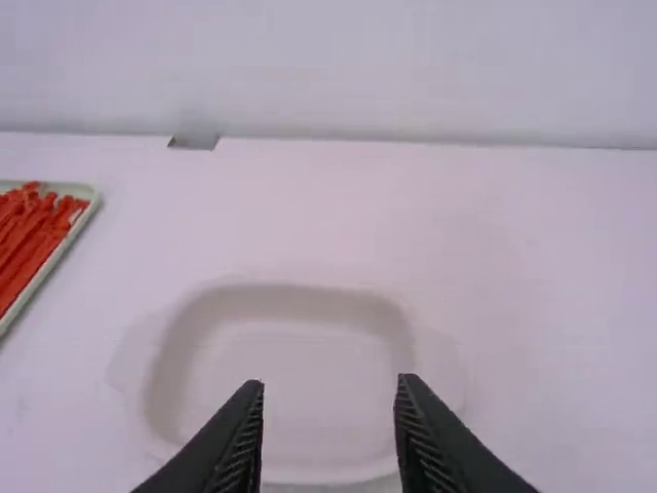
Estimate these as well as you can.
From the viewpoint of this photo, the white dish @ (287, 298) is 33 cm away.
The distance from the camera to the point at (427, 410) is 7 cm.
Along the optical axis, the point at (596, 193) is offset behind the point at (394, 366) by 14 cm.
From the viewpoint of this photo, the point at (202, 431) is 7 cm away.
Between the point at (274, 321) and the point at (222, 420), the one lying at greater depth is the point at (274, 321).
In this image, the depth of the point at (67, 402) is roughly 30 cm.
